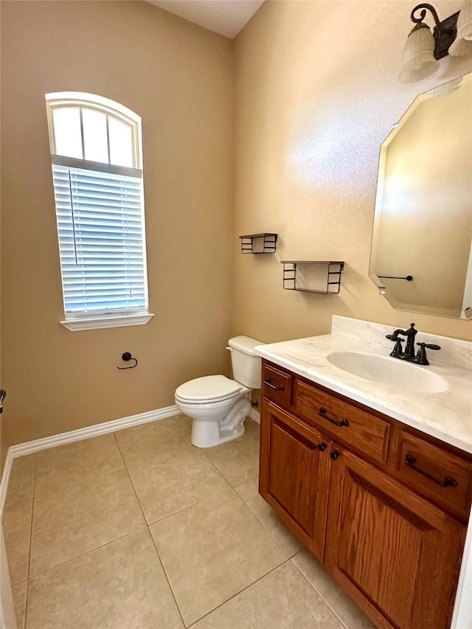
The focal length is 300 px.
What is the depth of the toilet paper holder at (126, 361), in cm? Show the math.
Endpoints: (117, 366), (136, 366)
Actual span ≈ 15.7 cm
Span in the image = 136 − 117 = 19 px
Depth = focal length × actual span ÷ span in the image = 300 × 15.7 ÷ 19 = 247.9 cm
